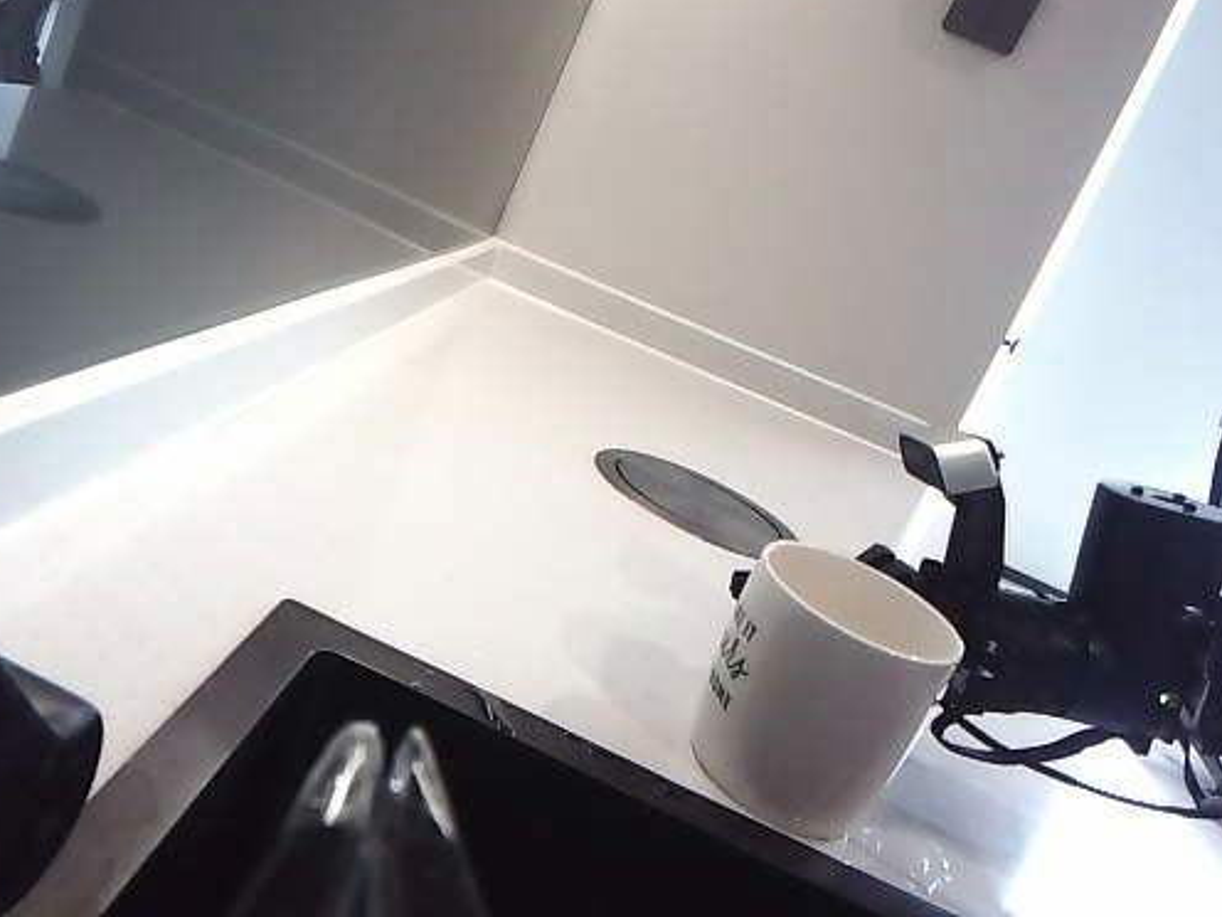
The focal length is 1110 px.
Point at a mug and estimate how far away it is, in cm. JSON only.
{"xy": [836, 659], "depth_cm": 43.9}
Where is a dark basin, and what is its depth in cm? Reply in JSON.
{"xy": [575, 829], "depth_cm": 43.6}
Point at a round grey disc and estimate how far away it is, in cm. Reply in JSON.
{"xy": [705, 509], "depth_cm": 82.8}
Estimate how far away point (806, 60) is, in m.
1.266
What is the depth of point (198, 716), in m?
0.378
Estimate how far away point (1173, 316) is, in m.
3.447
